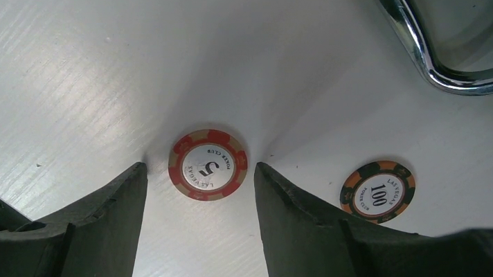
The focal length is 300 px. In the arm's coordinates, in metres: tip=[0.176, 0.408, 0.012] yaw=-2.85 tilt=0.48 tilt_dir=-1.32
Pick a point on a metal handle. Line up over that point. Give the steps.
Metal handle: at (467, 83)
Where the gripper would land: (200, 165)
Offset right in the picture ≈ 0.115 m
Offset up in the picture ≈ 0.045 m
Picture right, in the arm's axes = (cos(yaw), sin(yaw)) = (cos(-2.85), sin(-2.85)) = (-0.958, -0.287)
Picture up, in the arm's axes = (-sin(yaw), cos(yaw)) = (0.287, -0.958)
Move = offset right · picture right + offset up · picture up = 0.115 · (-0.958, -0.287) + 0.045 · (0.287, -0.958) = (-0.097, -0.076) m
Target = tip + move = (0.176, 0.408) + (-0.097, -0.076) = (0.079, 0.332) m
Distance to move = √((-0.097)² + (-0.076)²) = 0.123 m
Already lined up (within 0.02 m)? 0.123 ≥ 0.02, so no
